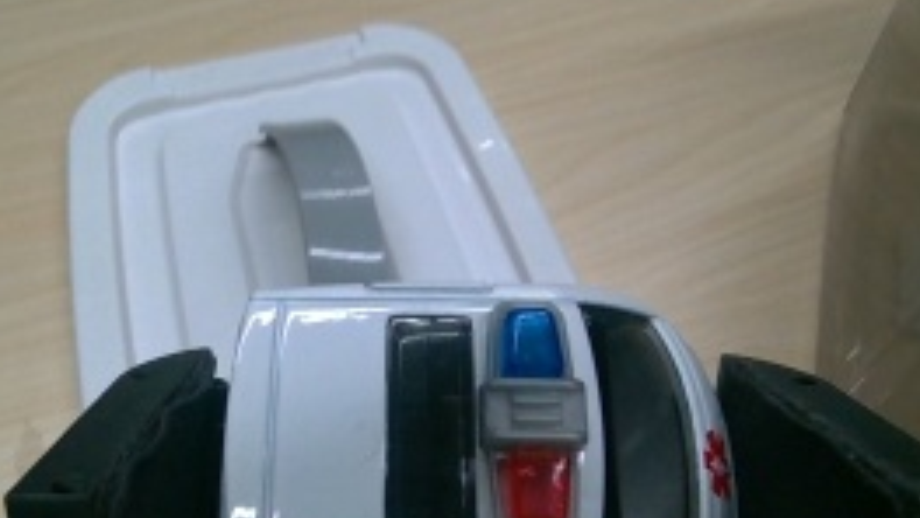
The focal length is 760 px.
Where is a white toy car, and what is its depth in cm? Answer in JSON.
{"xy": [477, 463], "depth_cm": 7.9}
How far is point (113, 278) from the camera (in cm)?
26.9
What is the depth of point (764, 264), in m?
0.28
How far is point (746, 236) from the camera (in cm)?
28.7
